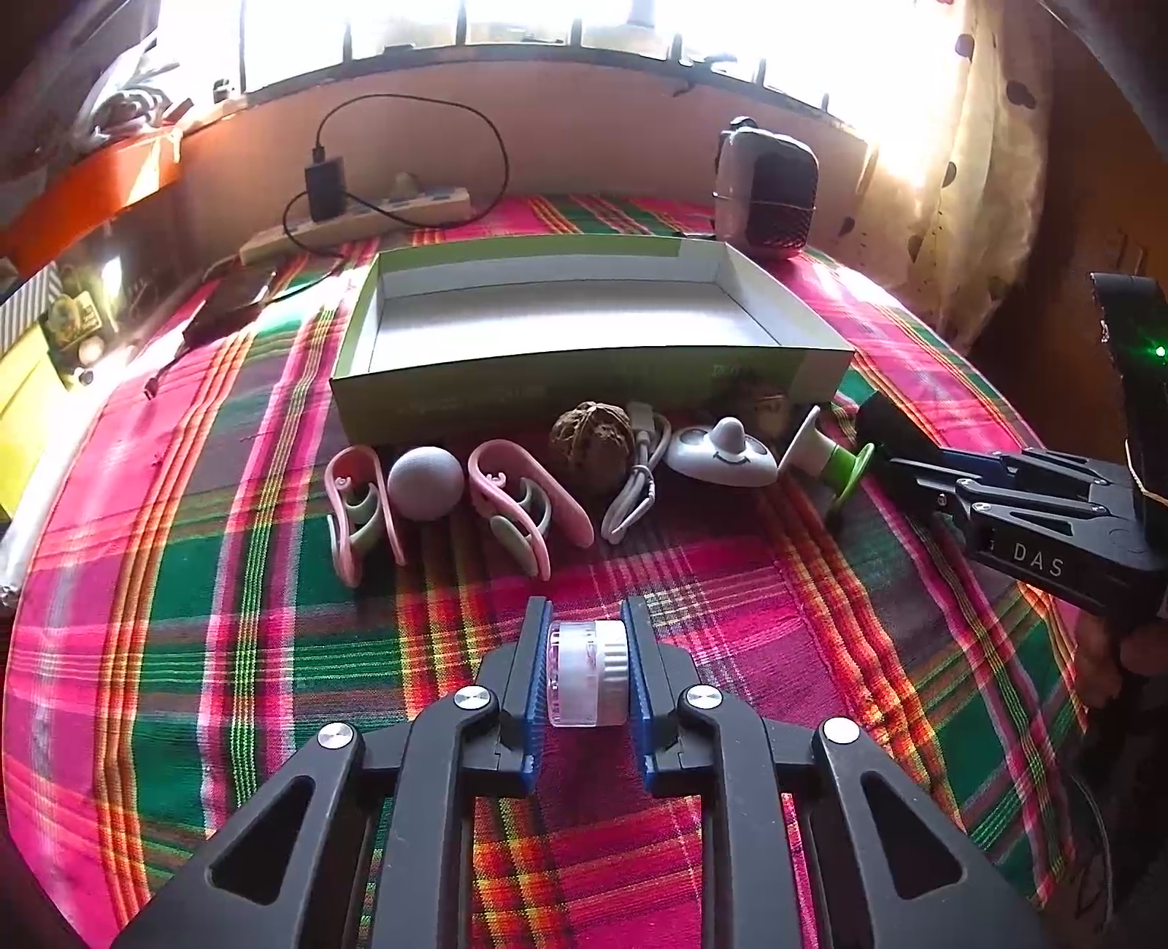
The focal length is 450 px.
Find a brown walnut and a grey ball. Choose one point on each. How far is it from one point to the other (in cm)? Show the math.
Brown walnut: pixel (590, 442), depth: about 14.2 cm
Grey ball: pixel (426, 483), depth: about 13.6 cm
Difference across the image: about 5.3 cm
Depth difference = 14.2 - 13.6 = 0.6 cm
Total distance = sqrt(difference across the image^2 + depth difference^2) = sqrt(5.3^2 + 0.6^2) = 5.3 cm
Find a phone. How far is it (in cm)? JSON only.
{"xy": [230, 306], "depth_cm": 23.8}
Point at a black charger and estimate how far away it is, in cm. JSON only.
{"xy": [325, 187], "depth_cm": 32.3}
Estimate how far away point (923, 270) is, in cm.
56.5
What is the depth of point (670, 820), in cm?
9.3
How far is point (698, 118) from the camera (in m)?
0.440
